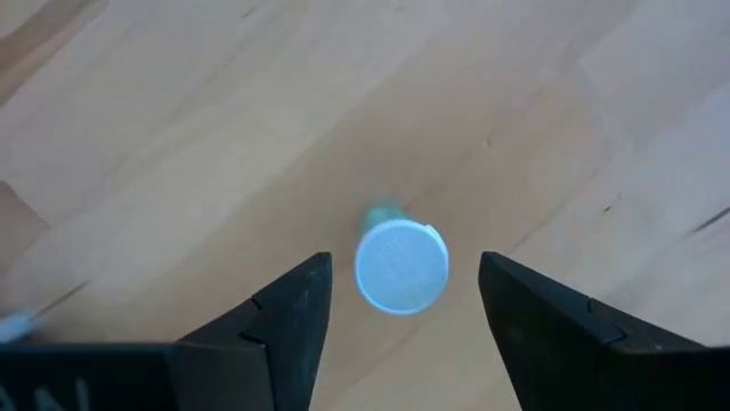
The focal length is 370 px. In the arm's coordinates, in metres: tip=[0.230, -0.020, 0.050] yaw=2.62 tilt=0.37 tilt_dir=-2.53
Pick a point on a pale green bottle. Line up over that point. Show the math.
Pale green bottle: at (400, 266)
Going straight down, the gripper lands at: (401, 273)
Error right in the picture ≈ -0.002 m
Error up in the picture ≈ 0.003 m
Picture right, in the arm's axes = (cos(yaw), sin(yaw)) = (cos(2.62), sin(2.62)) = (-0.867, 0.498)
Picture up, in the arm's axes = (-sin(yaw), cos(yaw)) = (-0.498, -0.867)
Move = error right * picture right + error up * picture up = -0.002 * (-0.867, 0.498) + 0.003 * (-0.498, -0.867) = (0.000, -0.004) m
Goal = tip + move = (0.230, -0.020) + (0.000, -0.004) = (0.230, -0.024) m
Length of the move = sqrt(0.000^2 + (-0.004)^2) = 0.004 m
Lined up already (within 0.02 m)? 0.004 < 0.02, so yes
